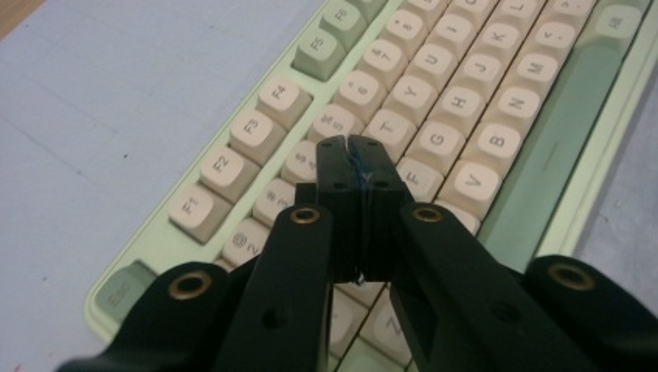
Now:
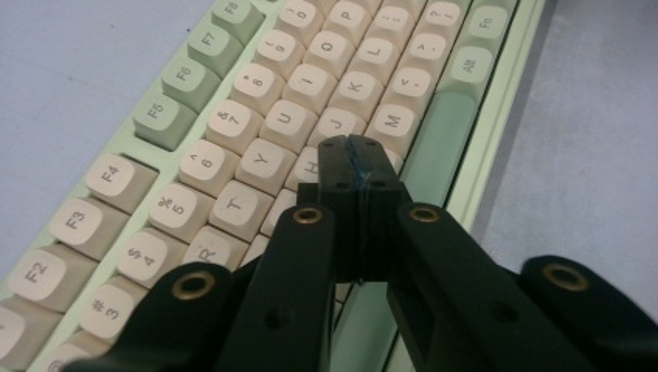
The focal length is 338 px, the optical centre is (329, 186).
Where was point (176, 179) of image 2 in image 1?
[331, 102]
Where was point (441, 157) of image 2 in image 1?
[583, 102]
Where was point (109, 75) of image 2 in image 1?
[245, 25]
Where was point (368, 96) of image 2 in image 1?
[510, 46]
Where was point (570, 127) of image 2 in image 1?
out of view
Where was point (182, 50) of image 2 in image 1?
out of view
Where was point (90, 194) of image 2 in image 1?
[259, 108]
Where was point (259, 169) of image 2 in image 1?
[408, 100]
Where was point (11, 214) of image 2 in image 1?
[164, 134]
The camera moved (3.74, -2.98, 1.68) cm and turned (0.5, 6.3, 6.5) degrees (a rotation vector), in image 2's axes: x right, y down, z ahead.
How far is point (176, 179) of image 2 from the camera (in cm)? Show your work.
Match in image 1: (331, 102)
Lens distortion: small
Without the rotation = (331, 102) rotated by (-0.5, -6.3, -6.5) degrees = (284, 107)
Parallax in x = 284 − 176 = 108 px
Pixels from centre = 284 − 329 = -45 px
Depth = (focal length × move right − pixels from centre × move ahead) / parallax = (338 × 3.74 − (-45) × 1.68) / 108 = (1264.12 − (-75.6)) / 108 = 1339.72 / 108 = 12.4 cm
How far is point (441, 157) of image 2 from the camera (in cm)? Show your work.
Match in image 1: (583, 102)
Lens distortion: small
Without the rotation = (583, 102) rotated by (-0.5, -6.3, -6.5) degrees = (519, 87)
Parallax in x = 519 − 441 = 78 px
Pixels from centre = 519 − 329 = 190 px
Depth = (focal length × move right − pixels from centre × move ahead) / parallax = (338 × 3.74 − 190 × 1.68) / 78 = (1264.12 − 319.2) / 78 = 944.92 / 78 = 12.1 cm
